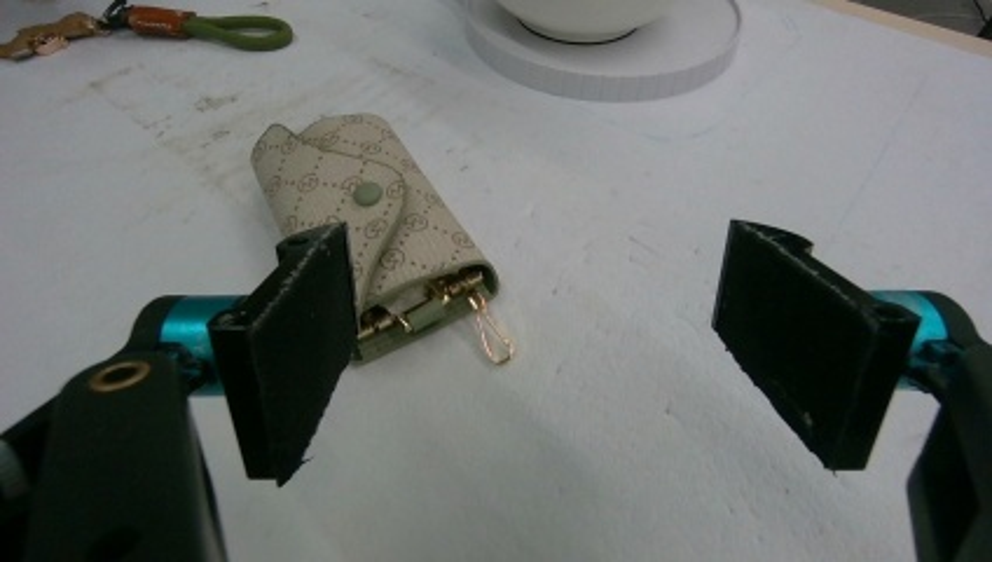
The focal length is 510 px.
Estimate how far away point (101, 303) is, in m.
0.19
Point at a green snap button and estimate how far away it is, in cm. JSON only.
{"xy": [366, 195], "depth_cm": 17.8}
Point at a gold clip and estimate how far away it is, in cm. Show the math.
Position in the image: (483, 321)
Opposite edges: (471, 292), (505, 361)
Span in the image = √((505 − 471)² + (361 − 292)²) = 77 px
Real span ≈ 2.8 cm
Depth = focal length × real span / span in the image = 510 × 2.8 / 77 = 18.5 cm
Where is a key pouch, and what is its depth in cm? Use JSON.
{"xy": [340, 174], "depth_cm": 18.7}
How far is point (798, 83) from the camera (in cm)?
28.4
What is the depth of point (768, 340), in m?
0.09
